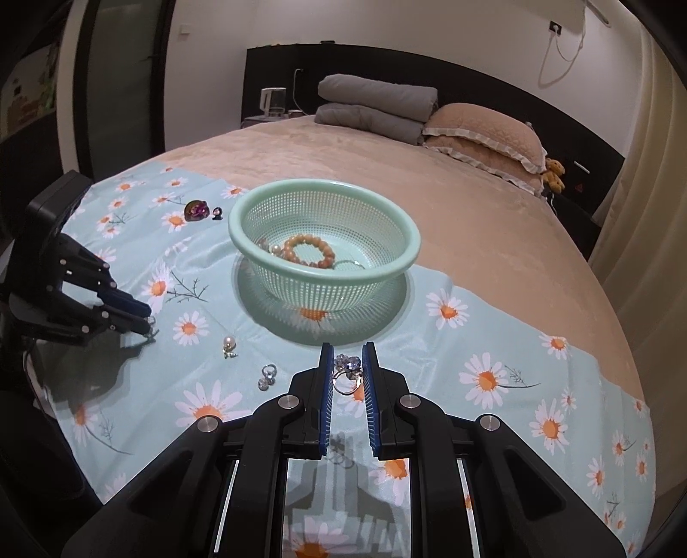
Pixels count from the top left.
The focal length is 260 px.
- Of the two, the point at 457,260 and the point at 500,150, which one is farther back?
- The point at 500,150
- Give me the range from the camera to the point at 132,226. Measure in m.
- 0.336 m
- depth of the point at 201,89
Measure in m.
- 1.401 m
